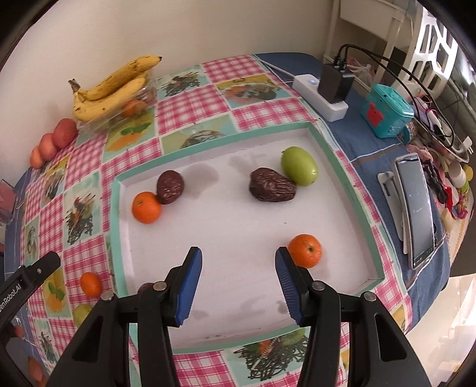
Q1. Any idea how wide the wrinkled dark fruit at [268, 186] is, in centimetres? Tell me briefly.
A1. 3.4 cm, roughly.

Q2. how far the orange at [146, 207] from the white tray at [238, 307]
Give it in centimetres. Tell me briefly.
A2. It comes to 14.7 cm.

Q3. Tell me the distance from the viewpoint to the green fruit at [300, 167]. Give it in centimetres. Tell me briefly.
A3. It's 18.9 cm away.

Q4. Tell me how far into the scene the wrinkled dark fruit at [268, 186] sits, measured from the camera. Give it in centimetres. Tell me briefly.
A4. Depth: 18.5 cm.

